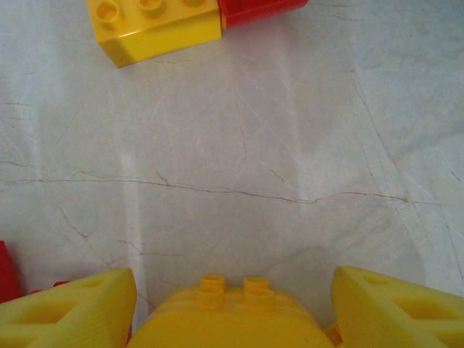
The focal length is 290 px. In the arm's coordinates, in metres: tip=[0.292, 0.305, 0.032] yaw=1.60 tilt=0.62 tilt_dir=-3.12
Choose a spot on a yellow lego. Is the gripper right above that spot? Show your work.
Yellow lego: pixel (225, 319)
Going straight down, the gripper lands at: (233, 282)
Offset right in the picture ~ -0.002 m
Offset up in the picture ~ -0.005 m
Picture right, in the arm's axes = (cos(yaw), sin(yaw)) = (cos(1.60), sin(1.60)) = (-0.029, 1.000)
Picture up, in the arm's axes = (-sin(yaw), cos(yaw)) = (-1.000, -0.029)
Move = offset right * picture right + offset up * picture up = -0.002 * (-0.029, 1.000) + (-0.005) * (-1.000, -0.029) = (0.005, -0.002) m
Target = tip + move = (0.292, 0.305) + (0.005, -0.002) = (0.297, 0.303) m
Distance to move = sqrt(0.005**2 + (-0.002)**2) = 0.005 m
Lined up (within 0.02 m)? 0.005 < 0.02, so yes
